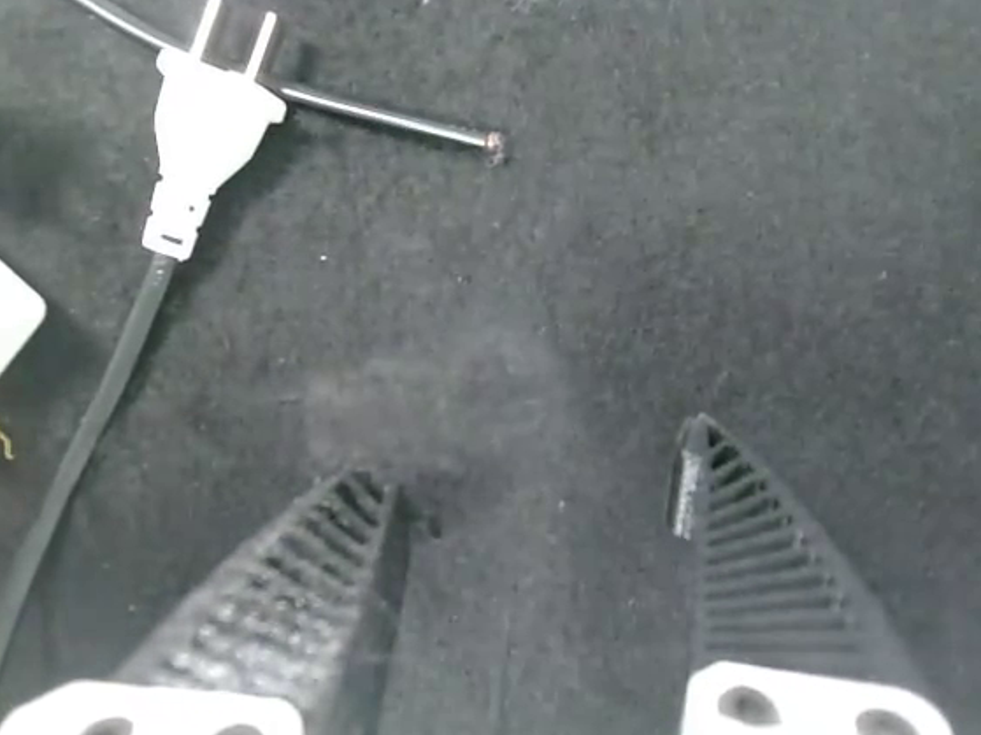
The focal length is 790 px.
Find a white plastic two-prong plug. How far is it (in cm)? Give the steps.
Position in the image: (214, 114)
Edge pixels: (154, 123), (264, 132)
Size in pixels = √((264 - 154)² + (132 - 123)²) = 110 px
Real size ≈ 2.2 cm
Distance from the camera = focal length × real size / size in pixels = 790 × 2.2 / 110 = 15.8 cm
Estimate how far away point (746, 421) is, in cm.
15.4
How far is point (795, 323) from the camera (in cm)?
15.3
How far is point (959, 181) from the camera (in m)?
0.15
